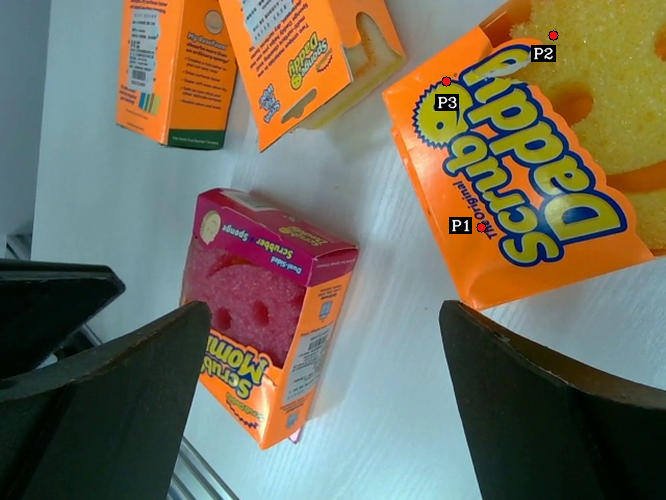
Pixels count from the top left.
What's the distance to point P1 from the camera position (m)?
0.158
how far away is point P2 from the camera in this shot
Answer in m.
0.141
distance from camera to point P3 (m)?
0.160
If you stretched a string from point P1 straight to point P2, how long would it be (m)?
0.071
